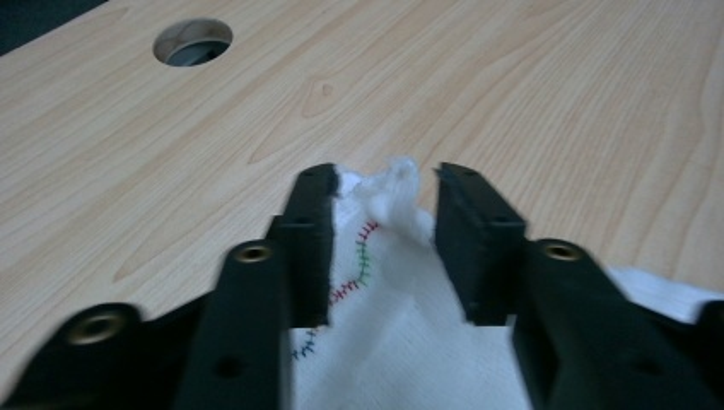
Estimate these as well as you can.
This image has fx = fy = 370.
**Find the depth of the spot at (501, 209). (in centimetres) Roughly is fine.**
~8 cm

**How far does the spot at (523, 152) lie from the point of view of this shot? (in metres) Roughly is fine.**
~0.18 m

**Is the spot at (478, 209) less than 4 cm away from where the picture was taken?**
No

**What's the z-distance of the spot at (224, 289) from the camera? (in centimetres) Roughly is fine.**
~7 cm

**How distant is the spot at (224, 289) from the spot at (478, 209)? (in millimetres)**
~56 mm

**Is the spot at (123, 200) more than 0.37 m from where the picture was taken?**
No

